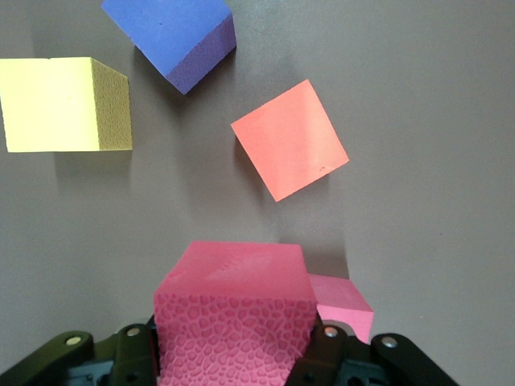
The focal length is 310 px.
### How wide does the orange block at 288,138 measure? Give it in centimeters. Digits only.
5.8

